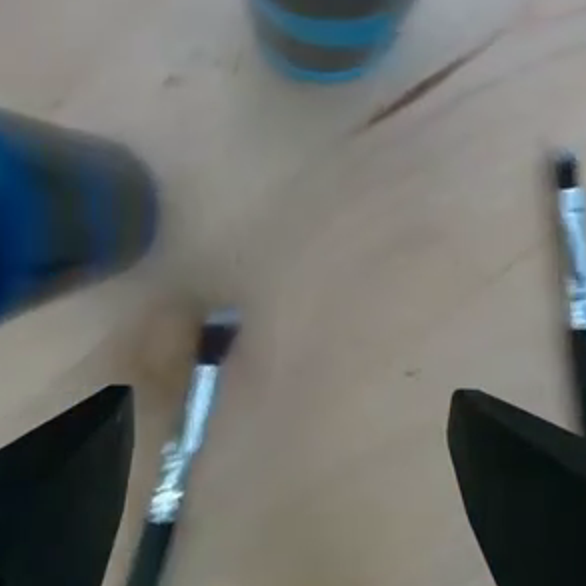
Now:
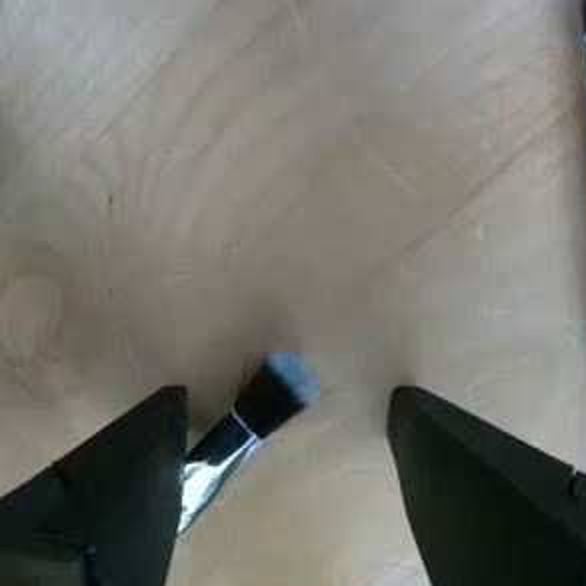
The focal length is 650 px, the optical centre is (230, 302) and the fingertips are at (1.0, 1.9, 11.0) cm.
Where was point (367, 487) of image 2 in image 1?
[405, 485]
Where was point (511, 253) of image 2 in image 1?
[510, 323]
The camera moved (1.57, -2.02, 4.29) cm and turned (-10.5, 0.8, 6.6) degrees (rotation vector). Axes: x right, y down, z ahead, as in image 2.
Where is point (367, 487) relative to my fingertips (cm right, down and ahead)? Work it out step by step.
Same point in image 1: (405, 485)
Lens distortion: small
With the camera's turn undone = (405, 485) rotated by (10.5, -0.8, -6.6) degrees = (403, 341)
Parallax in y = 341 - 487 = -146 px
Pixels from centre = 341 - 302 = 39 px
Depth = (focal length × move down - pixels from centre × move ahead) / parallax = (650 × (-2.02) - 39 × 4.29) / (-146) = (-1313 - 167.31) / (-146) = -1480.31 / (-146) = 10.1 cm
Right of the camera = (x - centre x) × depth / focal length = (367 - 230) × 10.1 / 650 = 2.1 cm
Down from the camera = (y - centre y) × depth / focal length = (487 - 302) × 10.1 / 650 = 2.9 cm
Offset = (right, down, depth) - fingertips = (2.1, 2.9, 10.1) - (1.0, 1.9, 11.0) = (1.1, 1.0, -0.9) cm
If I closed now, would that point be between the fingertips? yes
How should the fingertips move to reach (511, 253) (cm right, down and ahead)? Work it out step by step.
Same point in image 1: (510, 323)
Lens distortion: small
With the camera's turn undone = (510, 323) rotated by (10.5, -0.8, -6.6) degrees = (497, 171)
Parallax in y = 171 - 253 = -82 px
Pixels from centre = 171 - 302 = -131 px
Depth = (focal length × move down - pixels from centre × move ahead) / parallax = (650 × (-2.02) - (-131) × 4.29) / (-82) = (-1313 - (-561.99)) / (-82) = -751.01 / (-82) = 9.2 cm
Right of the camera = (x - centre x) × depth / focal length = (511 - 230) × 9.2 / 650 = 4.0 cm
Down from the camera = (y - centre y) × depth / focal length = (253 - 302) × 9.2 / 650 = -0.7 cm
Offset = (right, down, depth) - fingertips = (4.0, -0.7, 9.2) - (1.0, 1.9, 11.0) = (3.0, -2.6, -1.8) cm
If I closed now, would that point be between the fingertips? no
